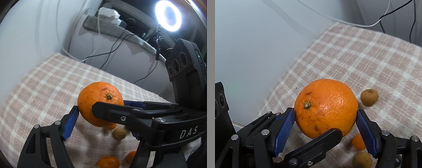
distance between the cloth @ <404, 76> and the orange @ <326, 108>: 14.6 centimeters
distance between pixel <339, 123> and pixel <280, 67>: 25.6 centimeters
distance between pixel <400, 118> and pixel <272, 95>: 30.3 centimeters
